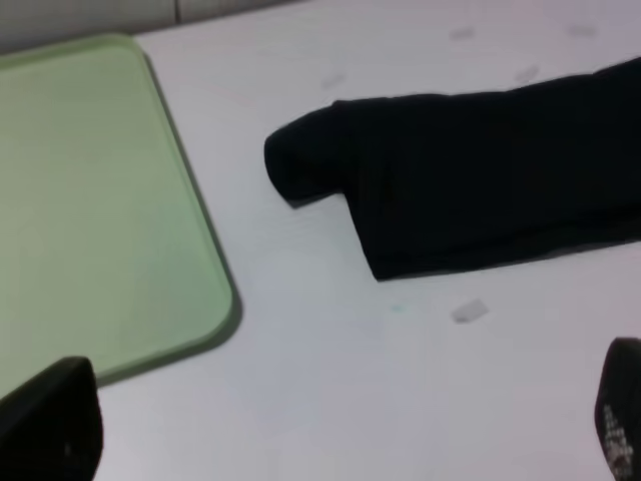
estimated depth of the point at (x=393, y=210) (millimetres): 490
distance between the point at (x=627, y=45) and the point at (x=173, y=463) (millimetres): 601
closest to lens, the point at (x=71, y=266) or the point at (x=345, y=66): point at (x=71, y=266)
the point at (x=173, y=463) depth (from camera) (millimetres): 384
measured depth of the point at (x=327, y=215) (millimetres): 506
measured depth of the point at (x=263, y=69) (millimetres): 623
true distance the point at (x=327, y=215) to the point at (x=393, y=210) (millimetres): 55
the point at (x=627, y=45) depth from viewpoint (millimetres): 649
